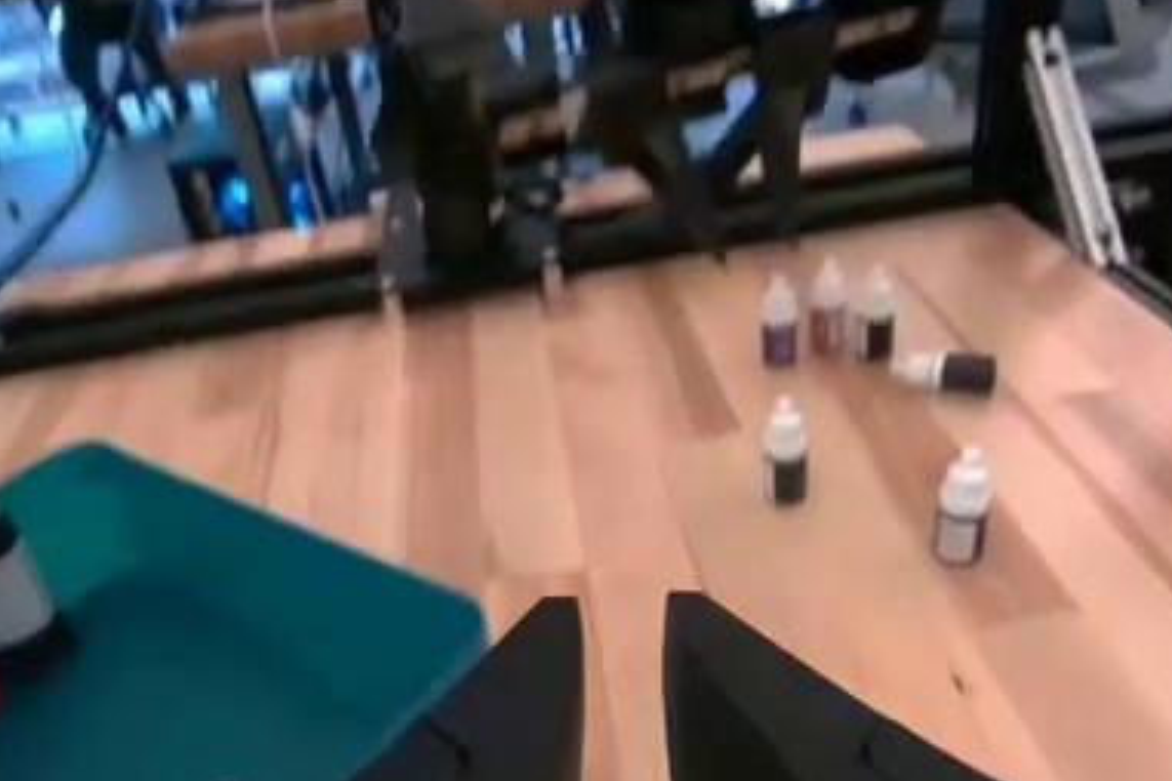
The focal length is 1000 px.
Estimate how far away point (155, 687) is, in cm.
40.6
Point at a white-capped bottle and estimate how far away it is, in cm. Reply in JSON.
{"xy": [970, 481], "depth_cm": 37.4}
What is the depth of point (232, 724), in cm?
38.1
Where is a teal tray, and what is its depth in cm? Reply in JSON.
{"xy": [272, 647], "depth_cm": 41.5}
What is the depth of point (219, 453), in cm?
55.4
